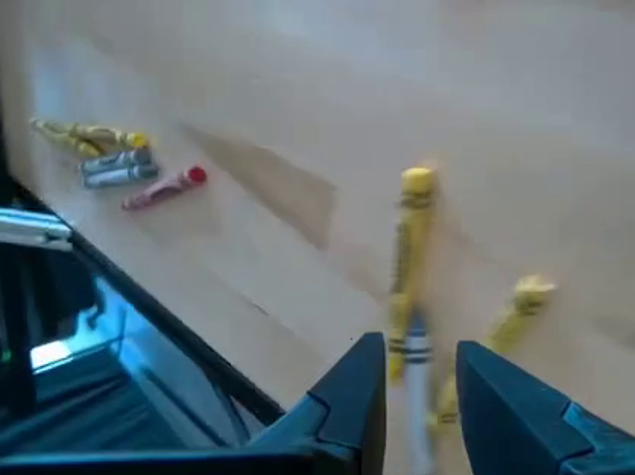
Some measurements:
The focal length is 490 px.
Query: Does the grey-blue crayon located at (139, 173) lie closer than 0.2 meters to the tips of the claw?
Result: No
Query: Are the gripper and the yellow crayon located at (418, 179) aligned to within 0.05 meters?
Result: Yes
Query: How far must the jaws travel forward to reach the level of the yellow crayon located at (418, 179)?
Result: 0.083 meters
